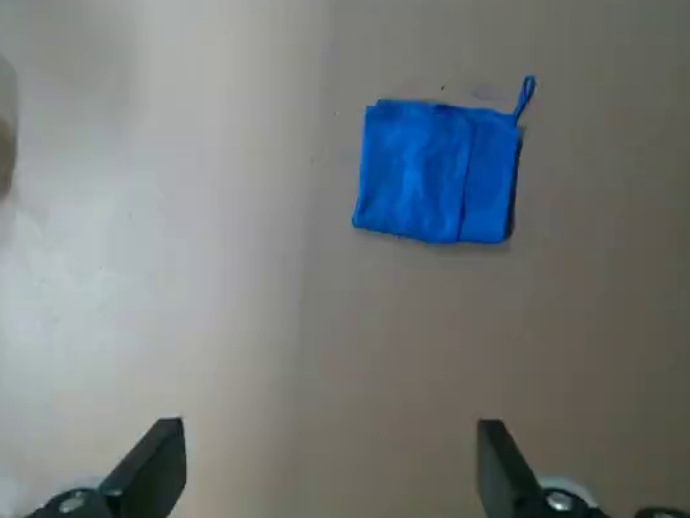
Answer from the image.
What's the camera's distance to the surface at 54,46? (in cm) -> The depth is 55.2 centimeters.
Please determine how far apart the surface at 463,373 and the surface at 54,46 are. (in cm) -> Estimated: 60.0 centimeters.
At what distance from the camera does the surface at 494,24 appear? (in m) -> The depth is 0.522 meters.
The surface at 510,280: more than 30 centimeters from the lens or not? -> Yes.
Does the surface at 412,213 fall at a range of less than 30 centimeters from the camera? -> No.
